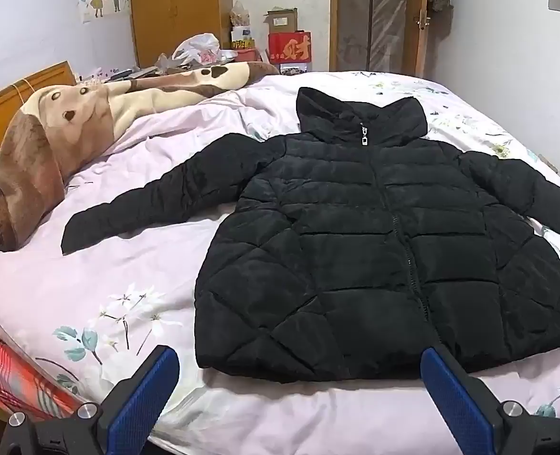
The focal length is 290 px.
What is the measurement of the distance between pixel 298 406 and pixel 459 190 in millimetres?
437

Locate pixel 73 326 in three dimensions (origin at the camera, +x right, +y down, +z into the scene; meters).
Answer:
(-0.263, 0.114, 0.286)

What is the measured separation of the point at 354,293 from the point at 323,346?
0.242 ft

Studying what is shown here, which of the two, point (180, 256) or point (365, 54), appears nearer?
point (180, 256)

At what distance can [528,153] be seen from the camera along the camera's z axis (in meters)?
0.53

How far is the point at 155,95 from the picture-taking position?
0.90 m

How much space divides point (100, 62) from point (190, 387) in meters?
2.35

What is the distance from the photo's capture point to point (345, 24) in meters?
2.50

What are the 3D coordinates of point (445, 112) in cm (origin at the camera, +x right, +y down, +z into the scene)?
(51.4, -38.4, 78.0)

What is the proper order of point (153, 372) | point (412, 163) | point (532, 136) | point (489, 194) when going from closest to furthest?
point (153, 372), point (489, 194), point (412, 163), point (532, 136)

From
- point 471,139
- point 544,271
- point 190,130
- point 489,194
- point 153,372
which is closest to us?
point 153,372

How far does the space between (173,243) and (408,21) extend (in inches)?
127.25

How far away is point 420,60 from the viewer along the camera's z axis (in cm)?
186.6

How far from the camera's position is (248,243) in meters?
0.36

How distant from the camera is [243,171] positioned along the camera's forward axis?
0.50 m

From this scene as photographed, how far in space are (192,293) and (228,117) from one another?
62.8 cm

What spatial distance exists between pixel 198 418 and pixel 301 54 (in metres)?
2.89

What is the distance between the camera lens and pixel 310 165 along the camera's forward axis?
523 millimetres

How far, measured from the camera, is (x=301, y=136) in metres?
0.62

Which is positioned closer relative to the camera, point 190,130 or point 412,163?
point 412,163

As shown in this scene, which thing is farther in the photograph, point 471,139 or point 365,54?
point 365,54

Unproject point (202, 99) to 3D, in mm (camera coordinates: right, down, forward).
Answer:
(-295, -488, 1011)

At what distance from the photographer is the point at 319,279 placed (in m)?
0.32
